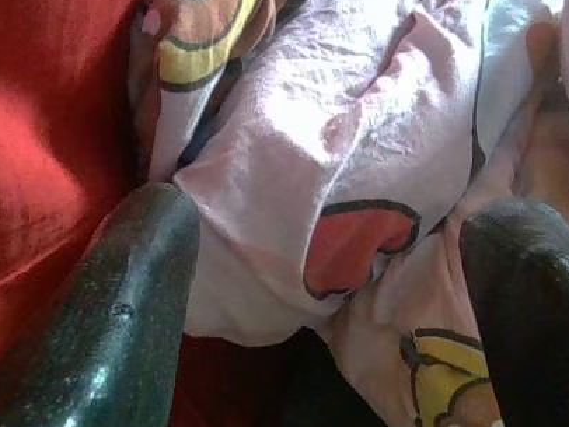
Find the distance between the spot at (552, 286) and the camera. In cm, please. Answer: 7.1 centimetres
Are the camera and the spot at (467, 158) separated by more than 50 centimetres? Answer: No
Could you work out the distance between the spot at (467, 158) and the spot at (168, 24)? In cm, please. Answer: 14.0 centimetres
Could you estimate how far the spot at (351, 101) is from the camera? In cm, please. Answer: 23.7 centimetres
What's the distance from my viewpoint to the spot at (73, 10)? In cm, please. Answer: 15.4 centimetres
